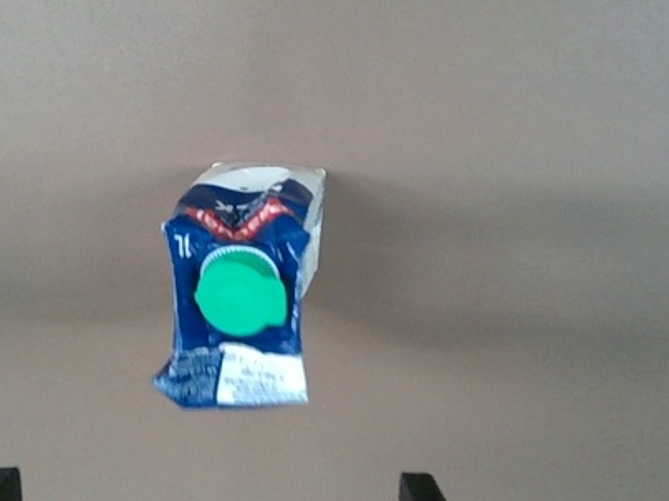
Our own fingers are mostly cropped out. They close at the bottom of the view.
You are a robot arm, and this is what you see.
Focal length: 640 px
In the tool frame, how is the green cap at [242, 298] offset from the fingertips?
0.5 cm right; 3.4 cm up; 8.2 cm forward
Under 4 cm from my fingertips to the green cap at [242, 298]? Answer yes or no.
no
